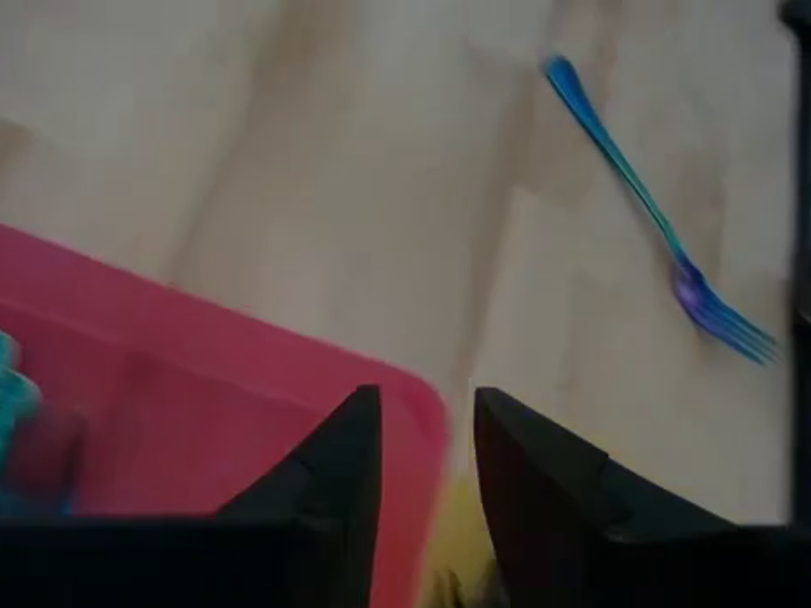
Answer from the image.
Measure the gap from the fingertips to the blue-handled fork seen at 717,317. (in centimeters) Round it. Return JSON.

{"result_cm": 29}

